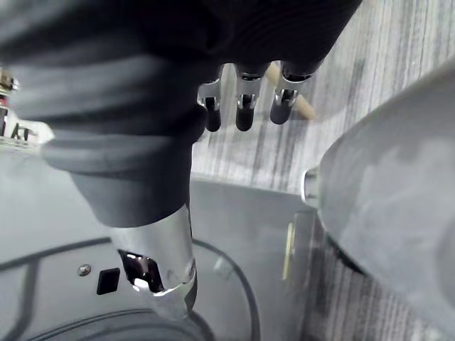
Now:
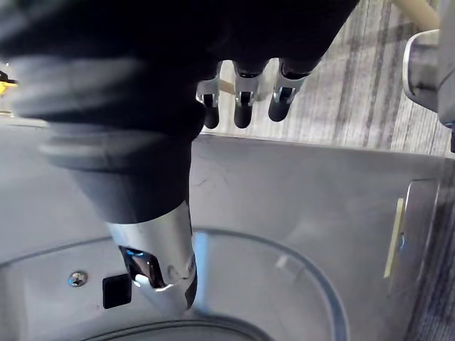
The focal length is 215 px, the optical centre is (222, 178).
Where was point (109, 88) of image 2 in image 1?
on the gripper
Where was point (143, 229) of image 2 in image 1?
on the gripper
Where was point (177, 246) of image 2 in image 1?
on the gripper
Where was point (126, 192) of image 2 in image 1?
on the gripper
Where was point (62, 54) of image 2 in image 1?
on the gripper
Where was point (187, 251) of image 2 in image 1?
on the gripper
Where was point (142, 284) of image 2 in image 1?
on the gripper
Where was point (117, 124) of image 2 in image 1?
on the gripper
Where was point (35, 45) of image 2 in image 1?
on the gripper
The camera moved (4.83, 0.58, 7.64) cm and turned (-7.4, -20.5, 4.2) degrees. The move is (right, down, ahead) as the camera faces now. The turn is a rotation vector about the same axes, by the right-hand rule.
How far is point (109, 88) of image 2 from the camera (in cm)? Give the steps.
Match in image 1: it moves with the camera, so can't triangulate
Depth ~ 4.6 cm
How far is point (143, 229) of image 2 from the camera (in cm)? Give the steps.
Match in image 1: it moves with the camera, so can't triangulate
Depth ~ 6.2 cm
